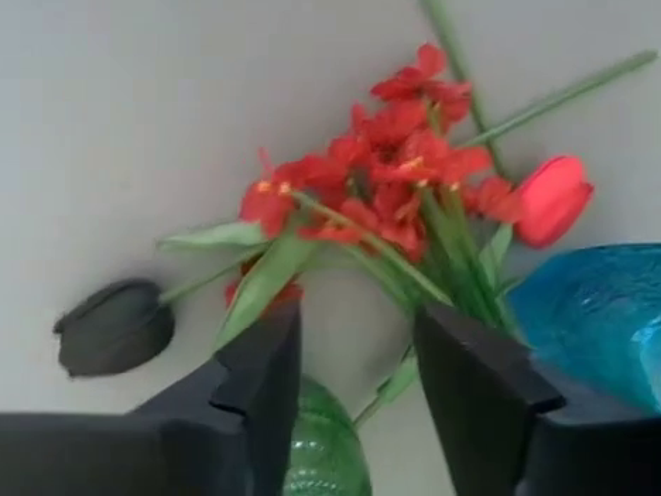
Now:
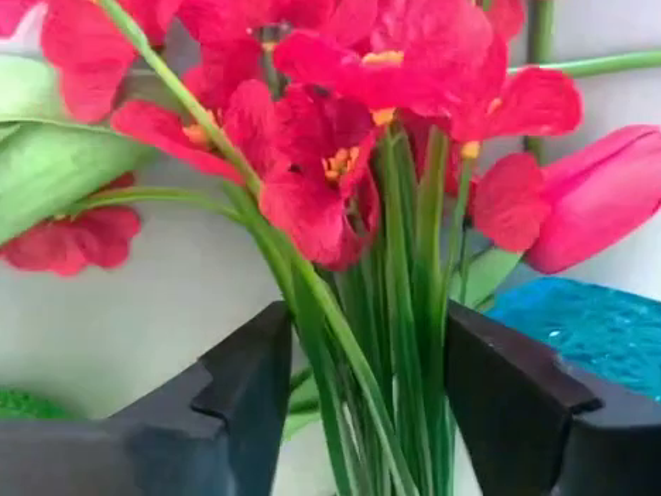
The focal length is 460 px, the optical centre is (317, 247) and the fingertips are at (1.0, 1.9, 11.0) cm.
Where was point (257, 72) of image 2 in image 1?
[349, 194]
